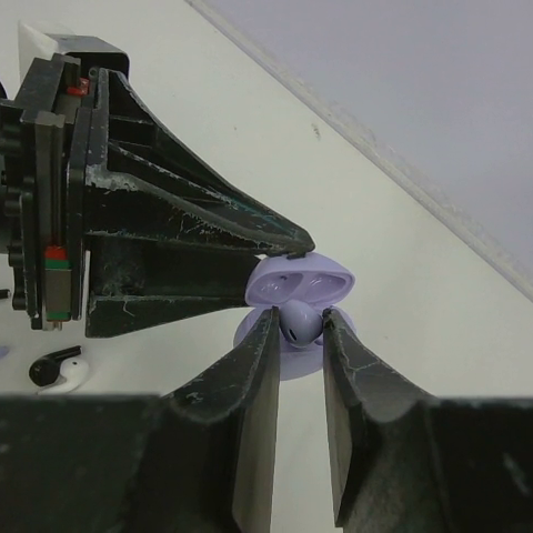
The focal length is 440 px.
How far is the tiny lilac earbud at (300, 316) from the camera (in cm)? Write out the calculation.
True size ≈ 1.6 cm
Edge pixels: (300, 301), (300, 345)
Apparent size = 345 − 301 = 44 px
Distance from the camera = focal length × true size / apparent size = 440 × 1.6 / 44 = 16.0 cm
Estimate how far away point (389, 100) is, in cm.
54.8
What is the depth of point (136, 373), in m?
0.284
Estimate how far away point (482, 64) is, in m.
0.481
